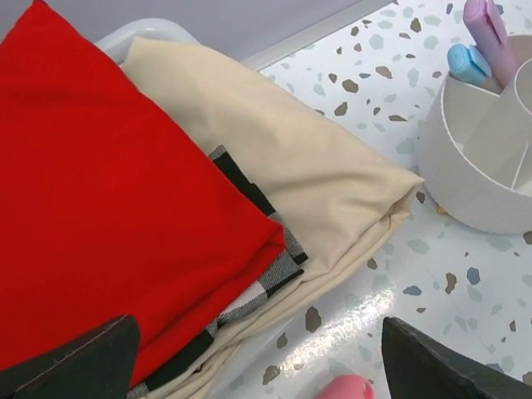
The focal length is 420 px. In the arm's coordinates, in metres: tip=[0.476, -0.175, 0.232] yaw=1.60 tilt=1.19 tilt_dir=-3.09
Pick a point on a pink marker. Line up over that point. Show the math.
Pink marker: at (482, 20)
Spot straight below the gripper: (284, 373)
Error right in the image ≈ 0.148 m
Error up in the image ≈ 0.229 m
Image right, in the arm's axes = (cos(yaw), sin(yaw)) = (cos(1.60), sin(1.60)) = (-0.029, 1.000)
Image up, in the arm's axes = (-sin(yaw), cos(yaw)) = (-1.000, -0.029)
Move = error right * image right + error up * image up = 0.148 * (-0.029, 1.000) + 0.229 * (-1.000, -0.029) = (-0.233, 0.141) m
Goal = tip + move = (0.476, -0.175) + (-0.233, 0.141) = (0.243, -0.034) m
Length of the move = sqrt((-0.233)^2 + 0.141^2) = 0.272 m
Lined up before moving (within 0.02 m)? 0.272 >= 0.02, so no
